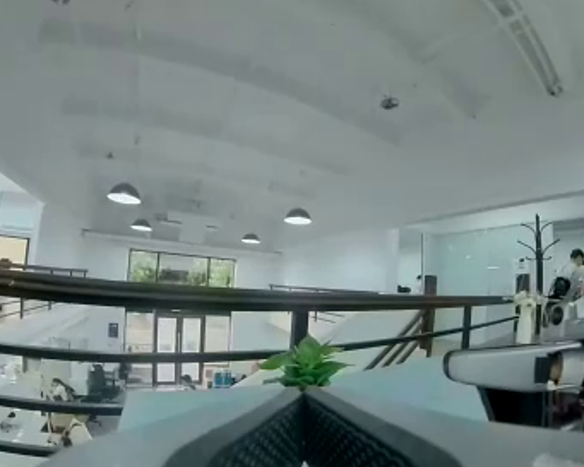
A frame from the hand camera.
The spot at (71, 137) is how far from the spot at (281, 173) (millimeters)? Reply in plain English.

From the spot at (281, 173) to the spot at (71, 137) it is 4260 mm.

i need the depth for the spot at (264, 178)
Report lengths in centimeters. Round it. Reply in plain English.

In camera coordinates, the spot at (264, 178) has a depth of 583 cm.

